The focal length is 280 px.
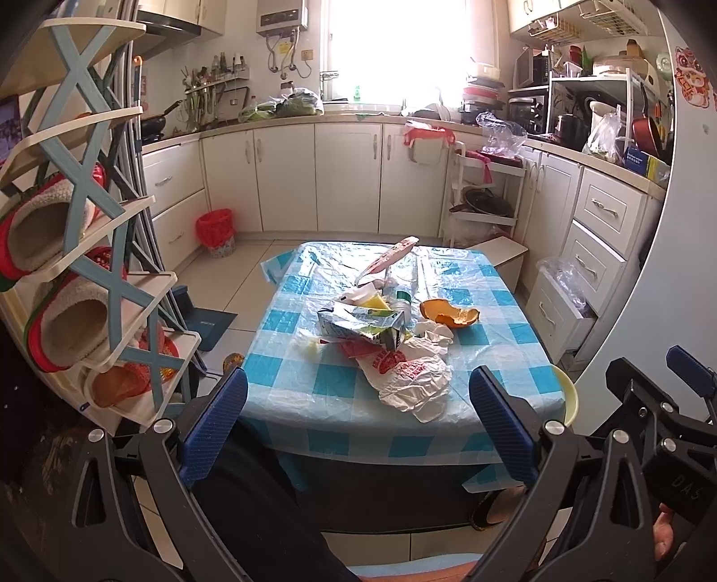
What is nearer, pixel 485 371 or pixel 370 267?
pixel 485 371

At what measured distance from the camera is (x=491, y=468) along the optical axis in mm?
392

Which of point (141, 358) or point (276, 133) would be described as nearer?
point (141, 358)

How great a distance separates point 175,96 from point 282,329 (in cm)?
222.1

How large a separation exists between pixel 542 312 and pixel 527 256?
0.396m

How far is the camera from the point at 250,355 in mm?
394

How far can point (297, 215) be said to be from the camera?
1602 mm

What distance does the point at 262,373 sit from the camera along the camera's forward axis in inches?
14.41

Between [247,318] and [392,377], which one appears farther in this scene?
[247,318]

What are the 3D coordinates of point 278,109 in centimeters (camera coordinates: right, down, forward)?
(-44.2, -102.6, 127.1)

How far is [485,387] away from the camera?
0.305 feet

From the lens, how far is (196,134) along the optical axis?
126.3 cm

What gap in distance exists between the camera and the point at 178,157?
115.8 centimetres

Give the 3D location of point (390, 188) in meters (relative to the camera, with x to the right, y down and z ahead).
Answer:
(0.190, -0.570, 1.460)

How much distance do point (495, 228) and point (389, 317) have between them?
116.6cm

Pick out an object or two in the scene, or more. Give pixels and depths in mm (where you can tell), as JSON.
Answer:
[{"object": "slipper rack", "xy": [90, 268]}, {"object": "crushed drink carton", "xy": [358, 323], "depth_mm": 384}, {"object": "long pink-edged packet", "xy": [387, 259], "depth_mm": 508}, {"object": "red-lined trash bin", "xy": [216, 233], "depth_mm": 1443}, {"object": "blue checked cloth", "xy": [506, 358], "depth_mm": 390}, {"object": "orange peel", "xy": [450, 313], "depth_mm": 473}]

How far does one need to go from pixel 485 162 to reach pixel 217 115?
1.795 meters

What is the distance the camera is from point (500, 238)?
121.2 centimetres
